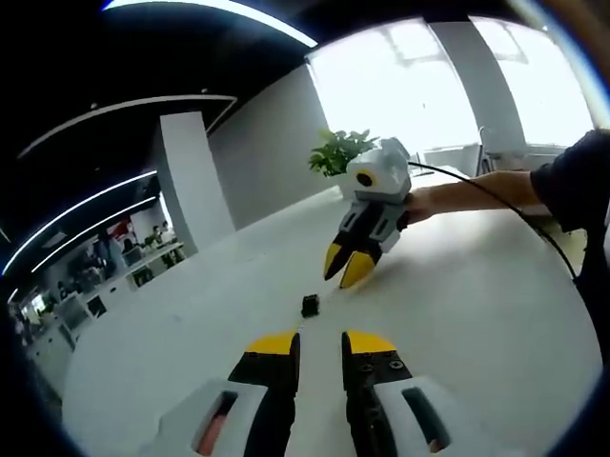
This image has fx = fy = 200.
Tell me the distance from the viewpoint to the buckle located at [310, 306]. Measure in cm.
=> Around 23.8 cm
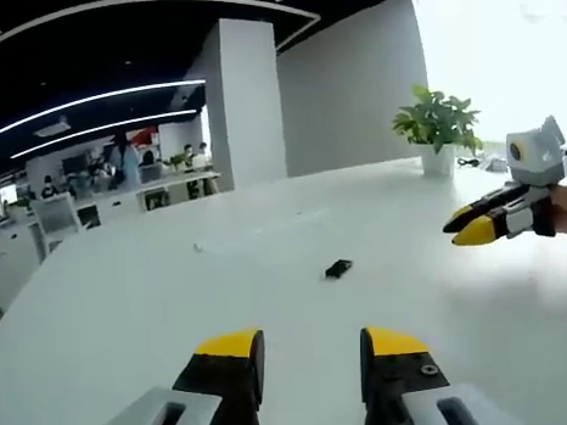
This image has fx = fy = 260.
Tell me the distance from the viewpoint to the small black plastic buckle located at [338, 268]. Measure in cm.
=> Around 30.4 cm
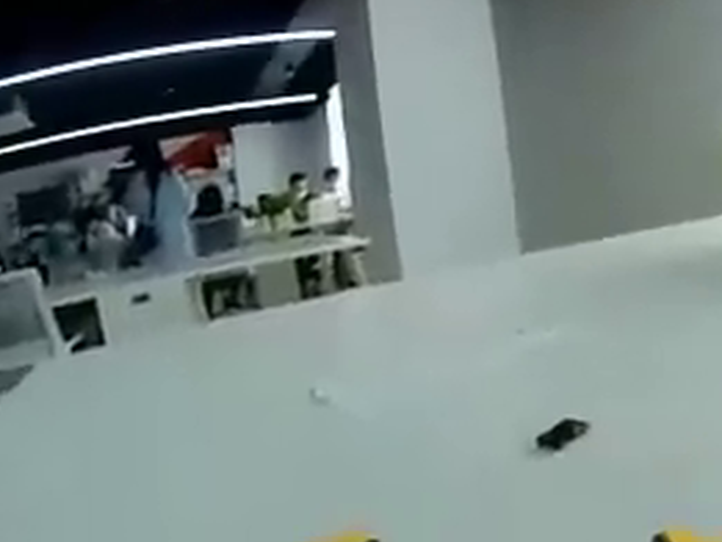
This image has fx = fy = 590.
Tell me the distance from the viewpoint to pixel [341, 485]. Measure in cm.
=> Around 36.8 cm
